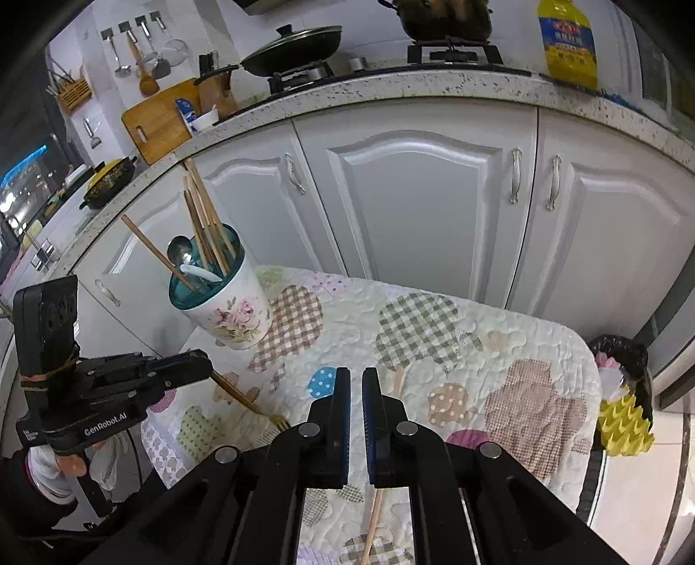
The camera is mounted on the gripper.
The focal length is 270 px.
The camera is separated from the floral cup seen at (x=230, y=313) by 30.2 centimeters.
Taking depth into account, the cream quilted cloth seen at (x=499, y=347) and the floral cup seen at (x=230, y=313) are 31.9 centimeters apart.
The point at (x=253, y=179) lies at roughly 60.3 centimeters from the camera.
